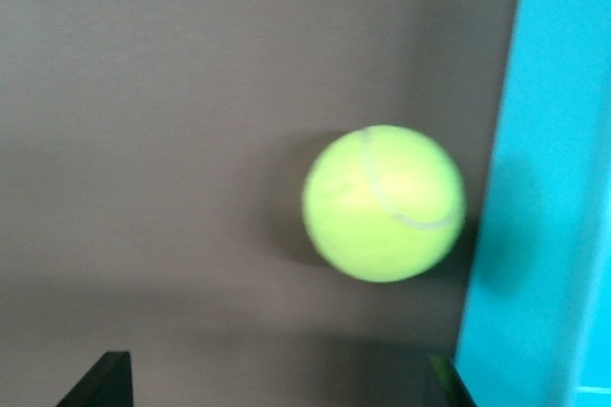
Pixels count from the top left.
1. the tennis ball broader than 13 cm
No.
